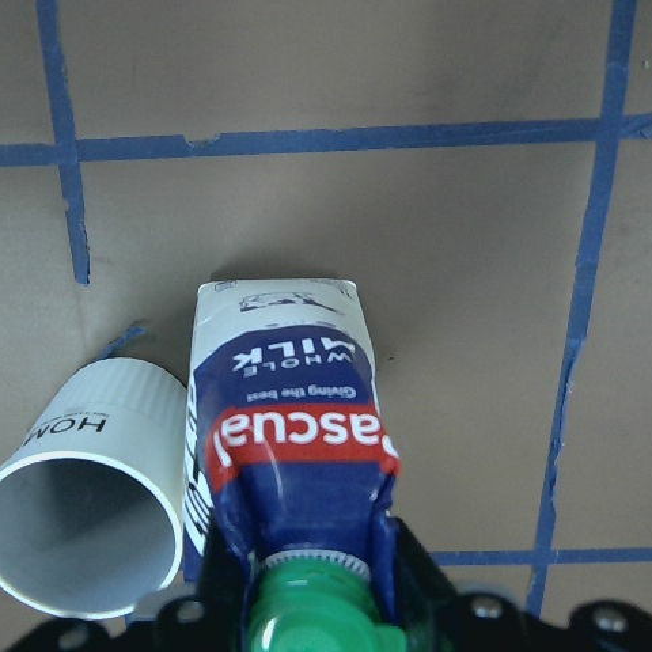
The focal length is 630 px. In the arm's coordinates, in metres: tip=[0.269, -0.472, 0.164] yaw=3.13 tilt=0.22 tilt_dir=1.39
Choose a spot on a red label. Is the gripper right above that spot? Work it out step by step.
Red label: pixel (315, 431)
Spot straight below the gripper: (297, 339)
Offset right in the image: about 0.002 m
Offset up in the image: about 0.034 m (measured in the arm's xy plane; from this camera angle, the point appears below the landing spot)
Image right, in the arm's axes = (cos(yaw), sin(yaw)) = (cos(3.13), sin(3.13)) = (-1.000, 0.012)
Image up, in the arm's axes = (-sin(yaw), cos(yaw)) = (-0.012, -1.000)
Move = offset right * image right + offset up * image up = 0.002 * (-1.000, 0.012) + 0.034 * (-0.012, -1.000) = (-0.002, -0.034) m
Target = tip + move = (0.269, -0.472) + (-0.002, -0.034) = (0.267, -0.506) m
Length of the move = sqrt((-0.002)^2 + (-0.034)^2) = 0.034 m
Lined up (within 0.02 m)? 0.034 >= 0.02, so no
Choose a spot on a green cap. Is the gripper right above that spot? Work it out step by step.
Green cap: pixel (315, 605)
Spot straight below the gripper: (297, 339)
Offset right in the image: about 0.001 m
Offset up in the image: about 0.011 m (measured in the arm's xy plane; from this camera angle, the point appears below the landing spot)
Image right, in the arm's axes = (cos(yaw), sin(yaw)) = (cos(3.13), sin(3.13)) = (-1.000, 0.012)
Image up, in the arm's axes = (-sin(yaw), cos(yaw)) = (-0.012, -1.000)
Move = offset right * image right + offset up * image up = 0.001 * (-1.000, 0.012) + 0.011 * (-0.012, -1.000) = (-0.001, -0.011) m
Target = tip + move = (0.269, -0.472) + (-0.001, -0.011) = (0.268, -0.483) m
Length of the move = sqrt((-0.001)^2 + (-0.011)^2) = 0.011 m
Lined up (within 0.02 m)? 0.011 < 0.02, so yes
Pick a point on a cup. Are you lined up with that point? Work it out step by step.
Cup: pixel (74, 526)
Spot straight below the gripper: (297, 339)
Offset right in the image: about -0.110 m
Offset up in the image: about -0.080 m
Image right, in the arm's axes = (cos(yaw), sin(yaw)) = (cos(3.13), sin(3.13)) = (-1.000, 0.012)
Image up, in the arm's axes = (-sin(yaw), cos(yaw)) = (-0.012, -1.000)
Move = offset right * image right + offset up * image up = -0.110 * (-1.000, 0.012) + (-0.080) * (-0.012, -1.000) = (0.111, 0.079) m
Target = tip + move = (0.269, -0.472) + (0.111, 0.079) = (0.380, -0.393) m
Length of the move = sqrt(0.111^2 + 0.079^2) = 0.136 m
Lined up (within 0.02 m)? 0.136 >= 0.02, so no
